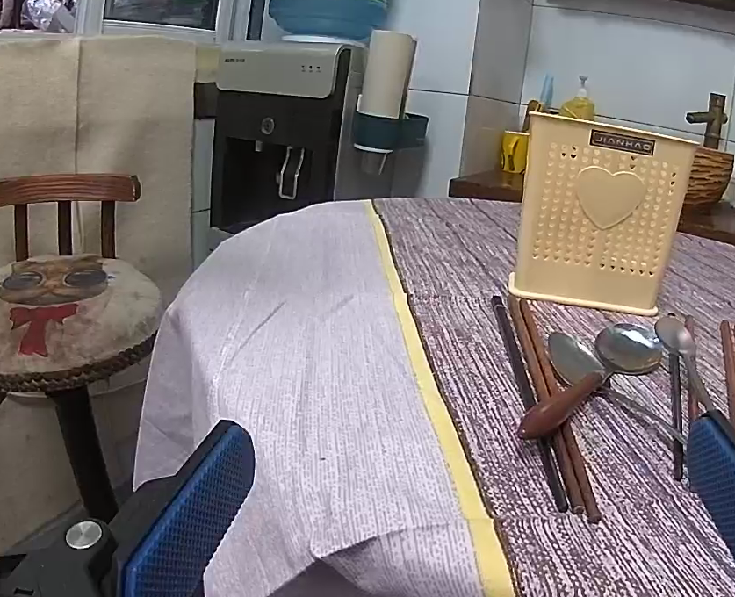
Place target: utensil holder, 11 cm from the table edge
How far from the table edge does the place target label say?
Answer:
The label says 11 cm from the table edge.
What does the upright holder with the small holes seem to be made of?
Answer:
Plastic
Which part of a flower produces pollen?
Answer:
The anther, part of the stamen
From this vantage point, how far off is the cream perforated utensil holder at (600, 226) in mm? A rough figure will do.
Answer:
394mm
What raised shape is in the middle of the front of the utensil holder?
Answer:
A heart
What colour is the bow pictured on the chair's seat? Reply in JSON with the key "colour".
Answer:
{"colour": "red"}
